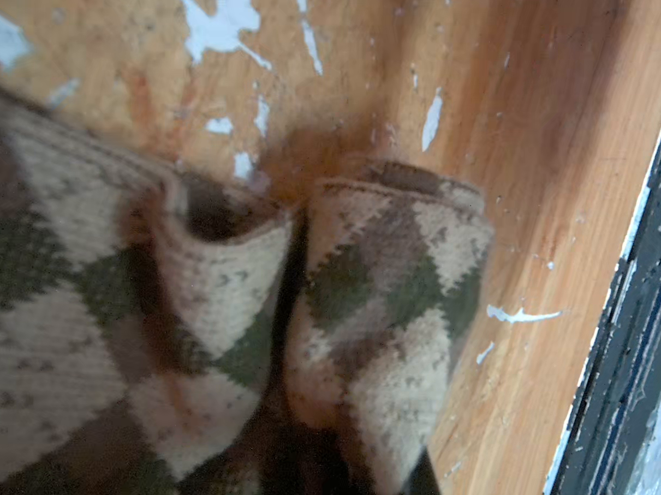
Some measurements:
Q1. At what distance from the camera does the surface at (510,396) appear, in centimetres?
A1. Around 15.2 cm

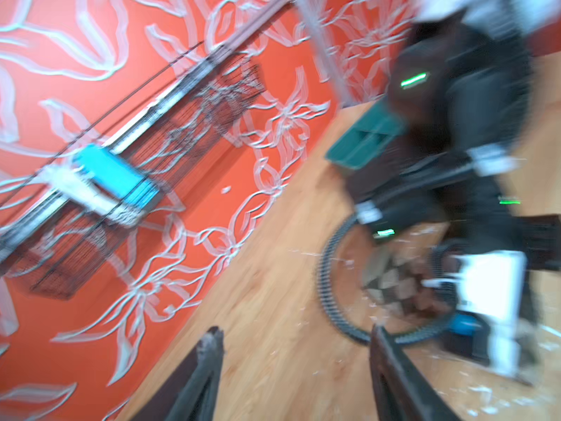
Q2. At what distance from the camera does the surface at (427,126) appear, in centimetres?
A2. Around 16.0 cm

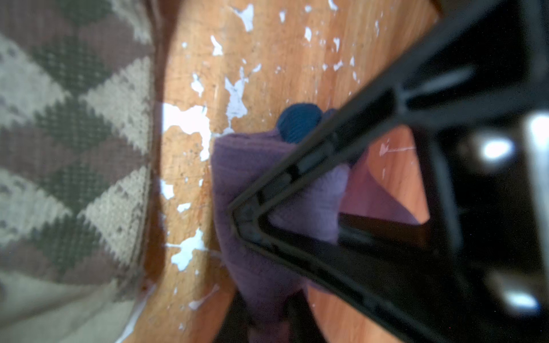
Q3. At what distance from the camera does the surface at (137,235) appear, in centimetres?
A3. Around 6.7 cm

